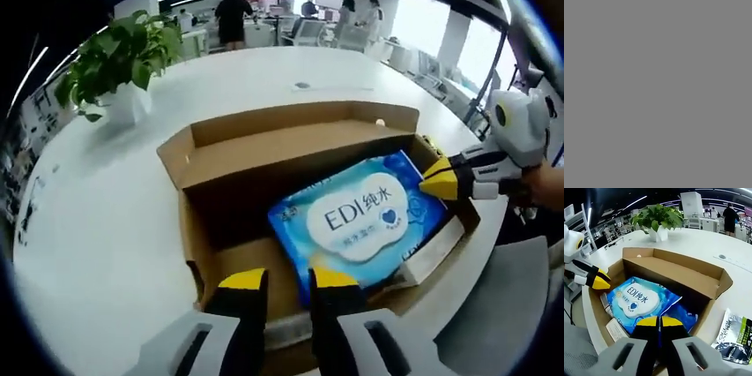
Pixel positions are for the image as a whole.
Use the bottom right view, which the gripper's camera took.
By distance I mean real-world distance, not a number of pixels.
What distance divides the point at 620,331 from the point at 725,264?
0.421 metres

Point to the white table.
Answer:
(749, 274)

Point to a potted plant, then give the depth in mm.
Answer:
[658,220], 449 mm

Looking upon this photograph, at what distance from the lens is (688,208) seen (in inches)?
136.19

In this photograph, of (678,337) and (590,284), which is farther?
(590,284)

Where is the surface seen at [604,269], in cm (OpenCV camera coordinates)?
(-34.4, -7.9, 47.0)

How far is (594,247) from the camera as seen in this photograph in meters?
1.483

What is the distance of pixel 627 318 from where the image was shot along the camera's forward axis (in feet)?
0.473

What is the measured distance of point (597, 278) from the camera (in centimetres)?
16.9

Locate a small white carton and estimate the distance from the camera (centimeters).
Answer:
(615,329), 12.4 centimeters

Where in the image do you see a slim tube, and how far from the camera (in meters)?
[606, 304], 0.215 meters

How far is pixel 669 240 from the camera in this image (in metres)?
0.585

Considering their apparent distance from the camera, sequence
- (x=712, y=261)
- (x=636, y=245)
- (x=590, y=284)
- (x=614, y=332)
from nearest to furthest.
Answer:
(x=614, y=332)
(x=590, y=284)
(x=712, y=261)
(x=636, y=245)

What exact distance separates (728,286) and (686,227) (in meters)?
3.643

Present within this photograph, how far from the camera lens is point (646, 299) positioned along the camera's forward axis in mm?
156

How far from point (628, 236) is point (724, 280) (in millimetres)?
1368

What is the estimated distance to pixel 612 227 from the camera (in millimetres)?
4648

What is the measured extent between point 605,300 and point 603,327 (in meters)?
0.132

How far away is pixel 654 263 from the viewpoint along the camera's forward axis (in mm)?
264

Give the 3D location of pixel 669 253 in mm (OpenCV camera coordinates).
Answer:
(44, -112, 320)

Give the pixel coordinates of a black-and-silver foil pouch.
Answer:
(737,339)

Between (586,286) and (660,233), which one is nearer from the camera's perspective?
(586,286)
